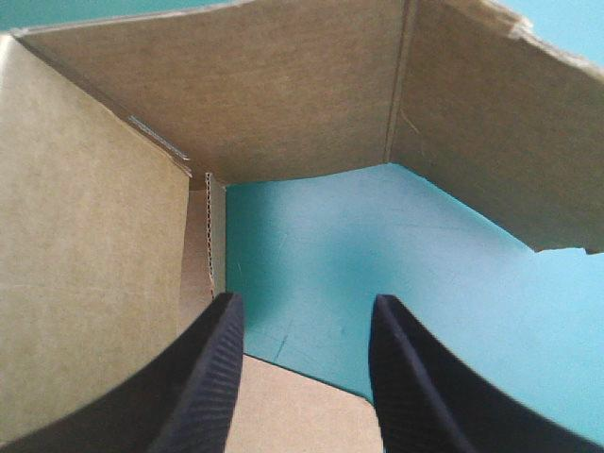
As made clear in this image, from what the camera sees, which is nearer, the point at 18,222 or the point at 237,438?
the point at 18,222

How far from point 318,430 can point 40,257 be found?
21.5 cm

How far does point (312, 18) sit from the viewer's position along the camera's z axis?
0.420 feet

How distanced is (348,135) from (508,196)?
79 mm

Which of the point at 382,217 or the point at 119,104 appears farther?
the point at 382,217

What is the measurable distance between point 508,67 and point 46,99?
129mm

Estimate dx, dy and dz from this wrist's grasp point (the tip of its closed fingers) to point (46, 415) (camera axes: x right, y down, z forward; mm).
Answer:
(-70, 25, 5)

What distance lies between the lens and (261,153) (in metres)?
0.24

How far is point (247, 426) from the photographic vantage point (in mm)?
291

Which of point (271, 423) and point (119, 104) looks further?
point (271, 423)

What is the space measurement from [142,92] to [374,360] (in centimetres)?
11.5

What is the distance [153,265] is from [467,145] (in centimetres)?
13.8

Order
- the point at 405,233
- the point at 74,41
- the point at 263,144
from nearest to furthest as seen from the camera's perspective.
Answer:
the point at 74,41
the point at 263,144
the point at 405,233

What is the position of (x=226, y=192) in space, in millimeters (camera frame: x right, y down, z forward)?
(-48, -8, 300)

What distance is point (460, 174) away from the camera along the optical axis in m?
0.23

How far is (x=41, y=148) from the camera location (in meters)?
0.13

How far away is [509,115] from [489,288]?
0.16m

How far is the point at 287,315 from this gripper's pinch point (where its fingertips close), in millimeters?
174

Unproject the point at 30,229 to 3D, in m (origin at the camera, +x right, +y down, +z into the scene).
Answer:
(-0.073, 0.007, 0.126)

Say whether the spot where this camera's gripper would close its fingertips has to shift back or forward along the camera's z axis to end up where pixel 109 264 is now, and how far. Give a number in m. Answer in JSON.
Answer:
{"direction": "forward", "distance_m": 0.038}

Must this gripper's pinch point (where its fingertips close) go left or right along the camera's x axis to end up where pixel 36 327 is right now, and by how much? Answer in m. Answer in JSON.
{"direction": "left", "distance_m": 0.072}

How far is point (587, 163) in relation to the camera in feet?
0.48

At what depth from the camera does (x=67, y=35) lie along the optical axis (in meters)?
0.13

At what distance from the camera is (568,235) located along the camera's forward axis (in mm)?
212

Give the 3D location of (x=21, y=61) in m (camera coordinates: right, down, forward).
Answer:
(-0.075, -0.038, 0.127)

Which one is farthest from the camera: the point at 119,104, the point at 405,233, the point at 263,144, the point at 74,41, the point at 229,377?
the point at 405,233

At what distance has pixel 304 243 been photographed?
292 mm
